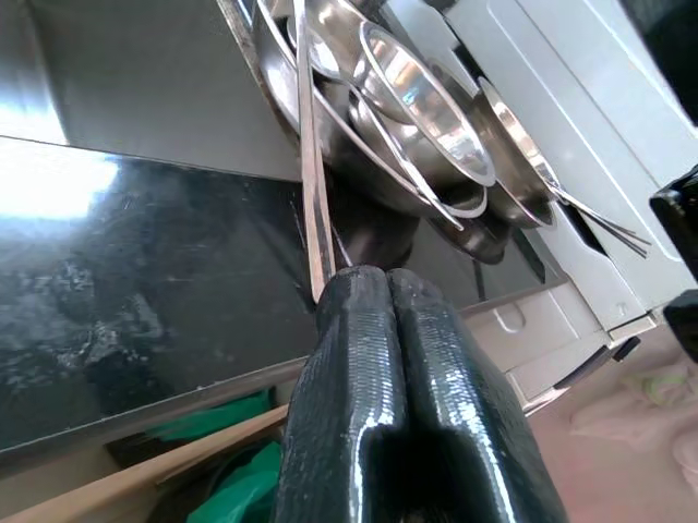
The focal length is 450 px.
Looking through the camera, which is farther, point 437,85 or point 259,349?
point 437,85

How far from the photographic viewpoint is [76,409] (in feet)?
0.344

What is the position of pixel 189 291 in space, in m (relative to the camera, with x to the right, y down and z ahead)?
(-0.052, 0.009, 0.143)

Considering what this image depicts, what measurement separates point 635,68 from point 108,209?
561mm

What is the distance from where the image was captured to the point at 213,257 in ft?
0.518

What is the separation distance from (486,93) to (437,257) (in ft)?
0.714

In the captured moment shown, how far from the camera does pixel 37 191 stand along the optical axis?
0.127 meters

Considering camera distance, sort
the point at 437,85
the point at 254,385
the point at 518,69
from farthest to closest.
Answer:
1. the point at 518,69
2. the point at 437,85
3. the point at 254,385

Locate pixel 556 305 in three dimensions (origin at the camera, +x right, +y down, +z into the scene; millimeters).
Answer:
(255, 52, 538)

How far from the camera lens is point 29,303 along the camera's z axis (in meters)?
0.109

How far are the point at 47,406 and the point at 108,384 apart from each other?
0.014 metres

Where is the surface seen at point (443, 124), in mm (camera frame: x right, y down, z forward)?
(69, -103, 325)

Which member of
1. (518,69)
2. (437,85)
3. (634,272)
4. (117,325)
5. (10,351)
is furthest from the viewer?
(518,69)

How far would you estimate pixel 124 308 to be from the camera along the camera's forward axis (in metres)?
0.126

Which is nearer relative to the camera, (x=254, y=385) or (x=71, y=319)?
(x=71, y=319)

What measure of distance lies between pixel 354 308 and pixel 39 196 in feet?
0.360

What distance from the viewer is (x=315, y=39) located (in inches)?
10.58

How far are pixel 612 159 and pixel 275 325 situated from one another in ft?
1.634

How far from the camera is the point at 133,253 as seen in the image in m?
0.137

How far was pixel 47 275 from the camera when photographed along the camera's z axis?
11.6cm

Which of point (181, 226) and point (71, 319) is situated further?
point (181, 226)

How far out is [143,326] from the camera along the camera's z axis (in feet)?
0.416

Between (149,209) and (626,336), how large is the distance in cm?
52.9
